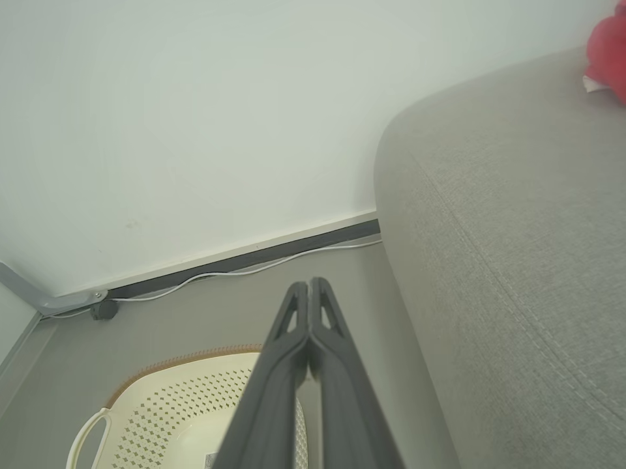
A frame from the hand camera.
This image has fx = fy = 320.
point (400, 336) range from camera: 59 cm.
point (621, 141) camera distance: 24 cm.
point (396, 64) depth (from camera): 61 cm.
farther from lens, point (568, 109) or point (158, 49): Point (158, 49).
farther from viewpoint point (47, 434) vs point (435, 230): Point (47, 434).
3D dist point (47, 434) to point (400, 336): 78 cm.
